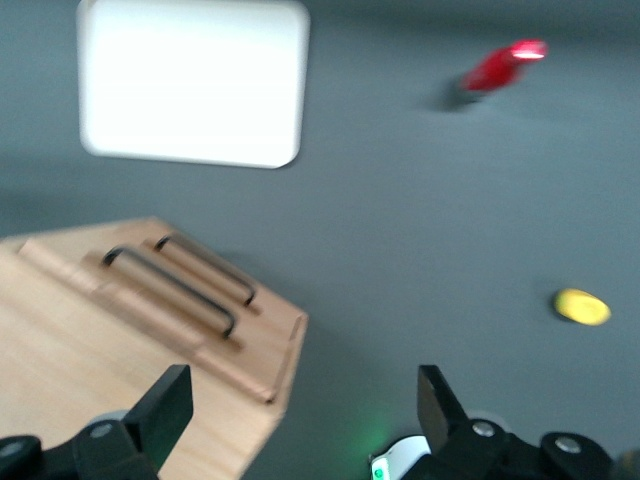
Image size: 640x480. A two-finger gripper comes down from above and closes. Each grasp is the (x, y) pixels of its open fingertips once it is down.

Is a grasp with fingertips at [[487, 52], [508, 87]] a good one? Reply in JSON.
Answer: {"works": false, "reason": "slips"}

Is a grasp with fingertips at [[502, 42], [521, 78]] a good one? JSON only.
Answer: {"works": true}

